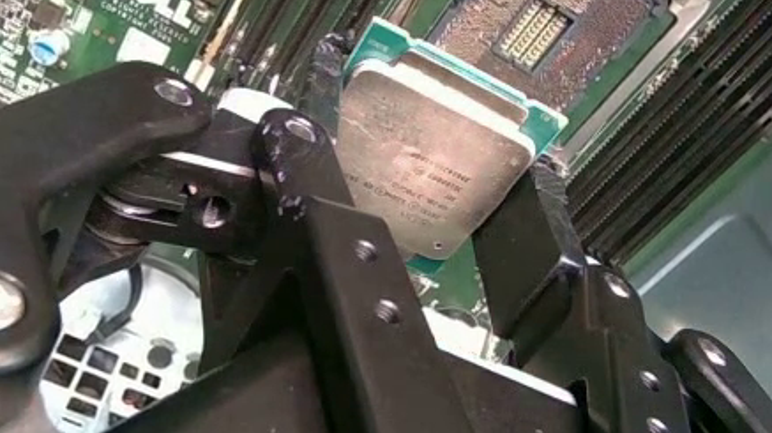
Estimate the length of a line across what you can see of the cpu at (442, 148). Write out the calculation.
True size ≈ 4.4 cm
Opposite edges: (347, 65), (501, 200)
Size in pixels = √((501 − 347)² + (200 − 65)²) = 205 px
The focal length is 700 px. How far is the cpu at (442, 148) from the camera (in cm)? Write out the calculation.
Depth = focal length × true size / size in pixels = 700 × 4.4 / 205 = 15.0 cm
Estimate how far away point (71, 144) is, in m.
0.09
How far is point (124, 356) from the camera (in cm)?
29.1
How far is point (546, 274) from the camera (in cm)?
12.8
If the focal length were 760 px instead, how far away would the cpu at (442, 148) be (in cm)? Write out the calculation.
Depth = focal length × true size / size in pixels = 760 × 4.4 / 205 = 16.3 cm
